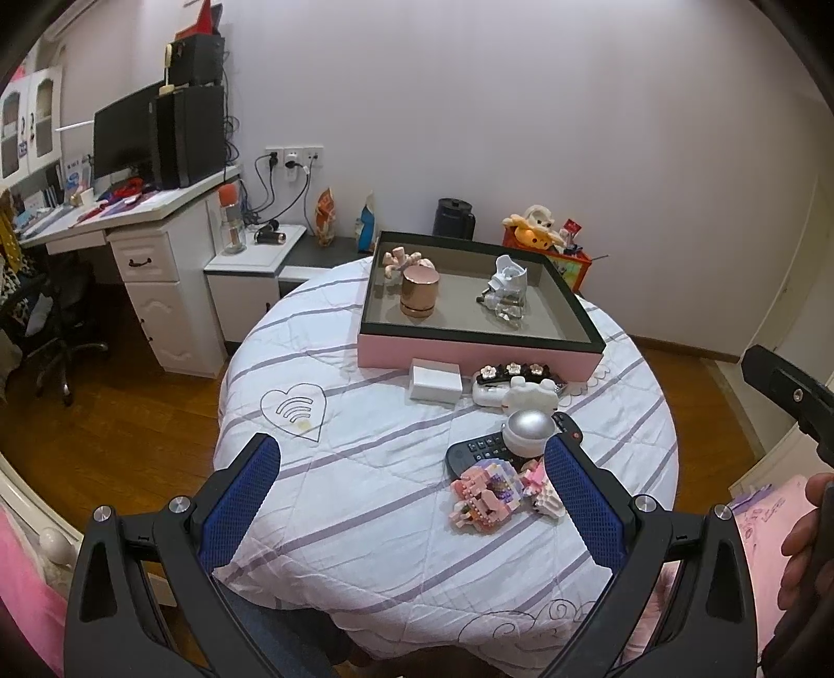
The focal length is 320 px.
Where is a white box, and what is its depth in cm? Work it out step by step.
Position in the image: (436, 382)
Opposite edges: (410, 378), (462, 384)
Size in the image = sqrt((462 - 410)^2 + (384 - 378)^2) = 52 px
Real size ≈ 5.2 cm
Depth = focal length * real size / size in the image = 320 * 5.2 / 52 = 32.0 cm
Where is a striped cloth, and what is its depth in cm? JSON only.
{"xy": [352, 535], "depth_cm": 20.5}
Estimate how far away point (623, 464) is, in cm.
26.6
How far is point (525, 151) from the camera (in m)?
1.042
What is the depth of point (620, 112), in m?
0.856
